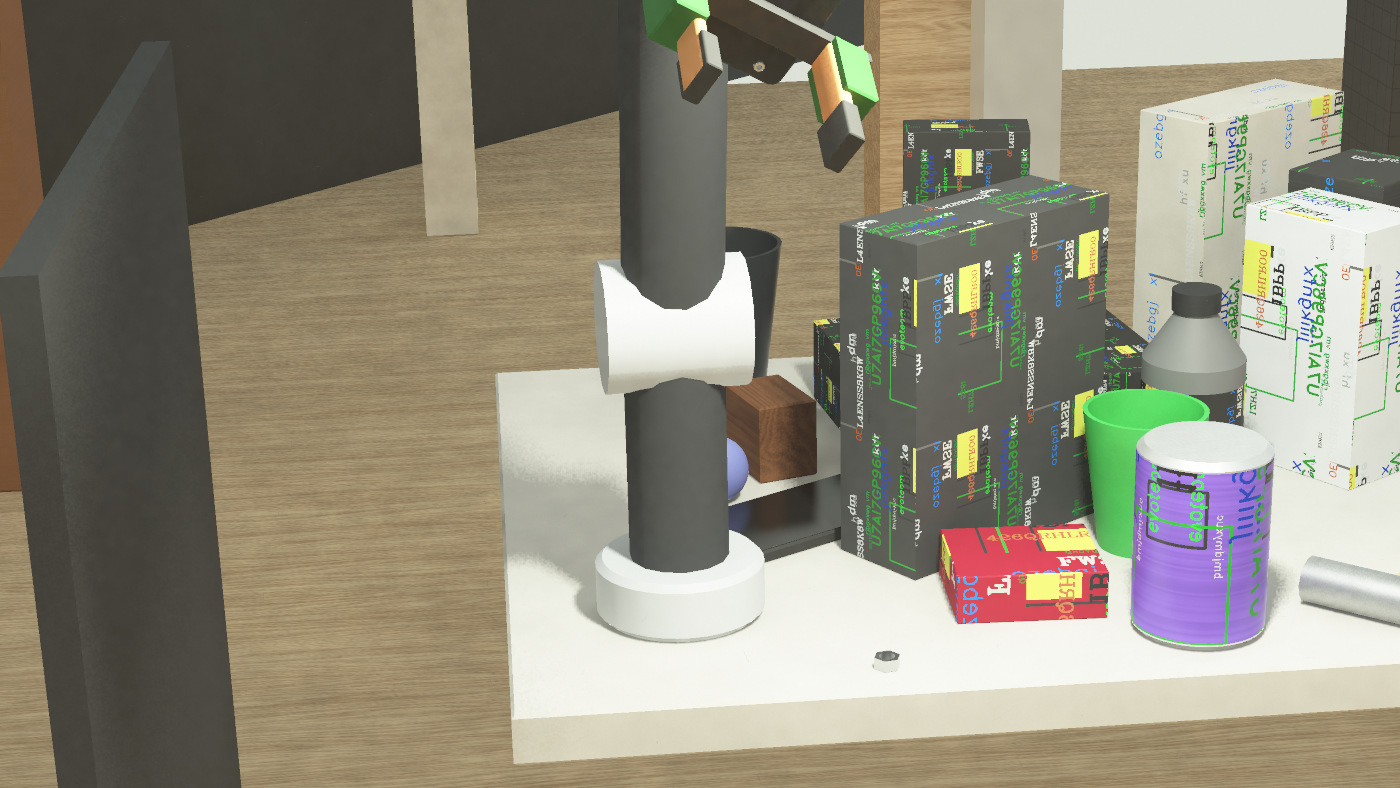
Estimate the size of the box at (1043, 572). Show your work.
Physical size ≈ 9.4 cm
Edge pixels: (941, 576), (1107, 570)
Apparent size = √((1107 - 941)² + (576 - 570)²) = 166 px
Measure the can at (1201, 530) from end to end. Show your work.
Physical size ≈ 12.5 cm
Edge pixels: (1196, 649), (1206, 421)
Apparent size = √((1206 - 1196)² + (649 - 421)²) = 228 px
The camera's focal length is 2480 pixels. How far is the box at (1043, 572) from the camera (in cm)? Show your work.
Distance = focal length · physical size / apparent size = 2480 · 9.4 / 166 = 140.4 cm
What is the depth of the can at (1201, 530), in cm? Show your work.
Distance = focal length · physical size / apparent size = 2480 · 12.5 / 228 = 136.0 cm
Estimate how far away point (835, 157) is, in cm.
100.6
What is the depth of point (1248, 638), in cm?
135.9
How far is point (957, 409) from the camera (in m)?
1.44
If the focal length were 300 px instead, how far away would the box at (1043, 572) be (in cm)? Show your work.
Distance = focal length · physical size / apparent size = 300 · 9.4 / 166 = 17.0 cm
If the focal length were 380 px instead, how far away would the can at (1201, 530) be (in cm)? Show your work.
Distance = focal length · physical size / apparent size = 380 · 12.5 / 228 = 20.8 cm
